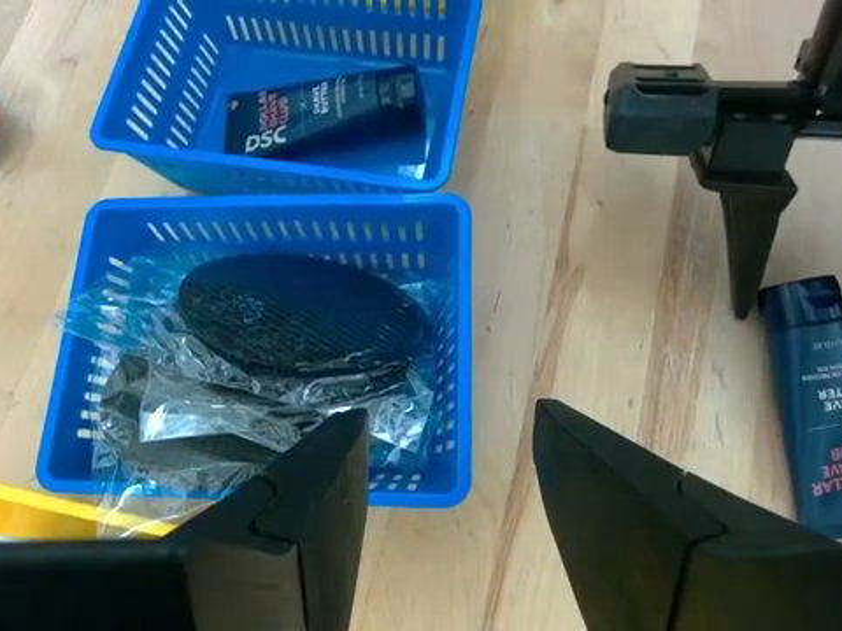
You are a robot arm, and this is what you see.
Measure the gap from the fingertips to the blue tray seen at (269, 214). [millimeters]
~142 mm
